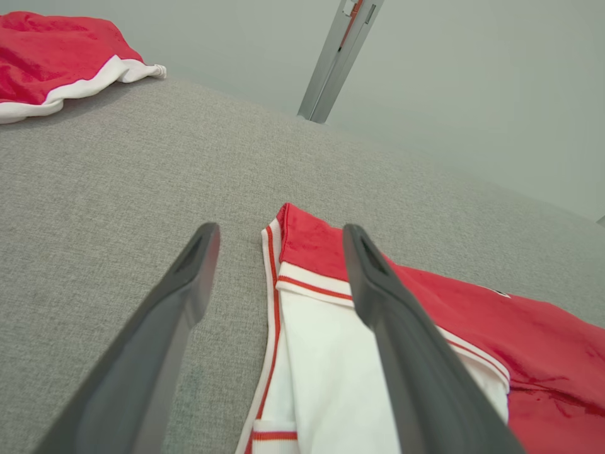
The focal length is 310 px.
Q: Depth estimate for pixel (522, 322), please.
A: Around 26.5 centimetres
Q: Guess how far pixel (242, 210) is from the lens.
A: Around 24.5 centimetres
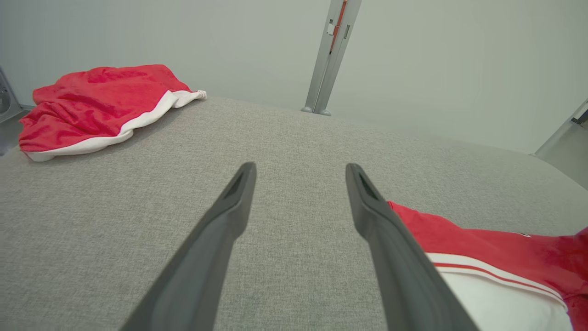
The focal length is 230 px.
Q: Depth estimate for pixel (437, 38), please.
A: Around 62.8 centimetres
Q: Guess how far pixel (387, 168) is from the lens.
A: Around 33.0 centimetres
